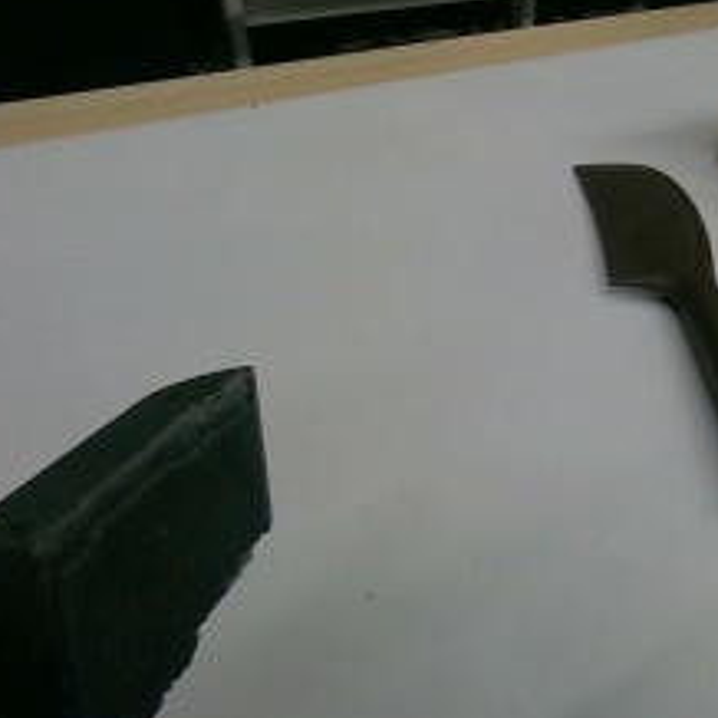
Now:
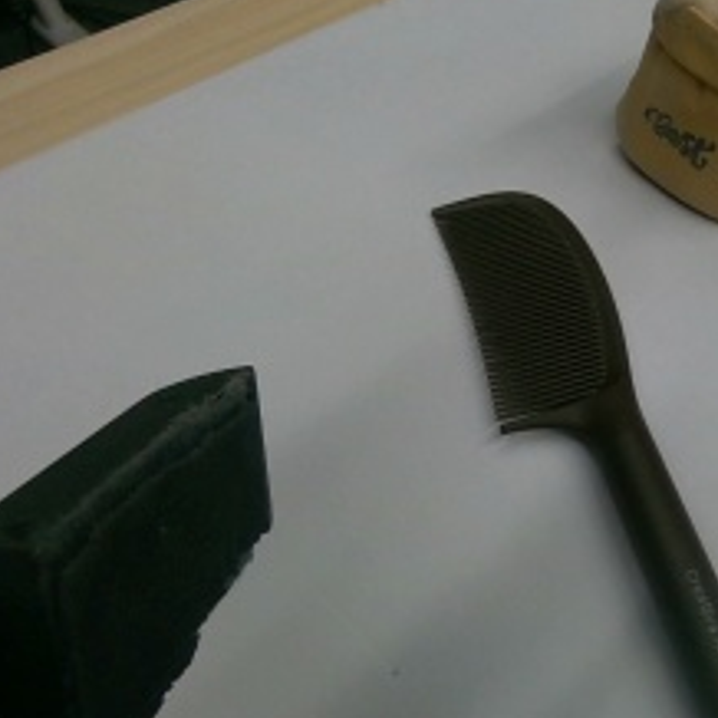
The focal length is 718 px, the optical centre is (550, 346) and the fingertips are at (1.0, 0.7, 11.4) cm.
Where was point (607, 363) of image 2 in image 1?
[697, 257]
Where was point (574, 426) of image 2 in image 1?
[666, 289]
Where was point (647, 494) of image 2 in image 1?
out of view
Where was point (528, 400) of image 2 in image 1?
[632, 265]
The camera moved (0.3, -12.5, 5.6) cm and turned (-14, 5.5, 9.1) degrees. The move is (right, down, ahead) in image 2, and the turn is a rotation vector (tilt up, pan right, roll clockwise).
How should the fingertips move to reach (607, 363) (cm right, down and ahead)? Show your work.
Same point in image 1: (697, 257)
Lens distortion: small
Corrected for the turn = (697, 257) rotated by (14, -5.5, -9.1) degrees = (603, 54)
Parallax in y = 54 − 363 = -309 px
Pixels from centre = 54 − 346 = -292 px
Depth = (focal length × move down − pixels from centre × move ahead) / parallax = (718 × (-12.5) − (-292) × 5.6) / (-309) = (-8975 − (-1635.2)) / (-309) = -7339.8 / (-309) = 23.8 cm
Right of the camera = (x − centre x) × depth / focal length = (607 − 550) × 23.8 / 718 = 1.9 cm
Down from the camera = (y − centre y) × depth / focal length = (363 − 346) × 23.8 / 718 = 0.6 cm
Offset = (right, down, depth) − fingertips = (1.9, 0.6, 23.8) − (1.0, 0.7, 11.4) = (0.9, -0.1, 12.4) cm
Would closing now pinch that exact spot? no
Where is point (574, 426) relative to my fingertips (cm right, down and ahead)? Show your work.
Same point in image 1: (666, 289)
Lens distortion: small
Corrected for the turn = (666, 289) rotated by (14, -5.5, -9.1) degrees = (575, 94)
Parallax in y = 94 − 426 = -332 px
Pixels from centre = 94 − 346 = -252 px
Depth = (focal length × move down − pixels from centre × move ahead) / parallax = (718 × (-12.5) − (-252) × 5.6) / (-332) = (-8975 − (-1411.2)) / (-332) = -7563.8 / (-332) = 22.8 cm
Right of the camera = (x − centre x) × depth / focal length = (574 − 550) × 22.8 / 718 = 0.8 cm
Down from the camera = (y − centre y) × depth / focal length = (426 − 346) × 22.8 / 718 = 2.5 cm
Offset = (right, down, depth) − fingertips = (0.8, 2.5, 22.8) − (1.0, 0.7, 11.4) = (-0.2, 1.8, 11.4) cm
Would closing now pinch that exact spot? no
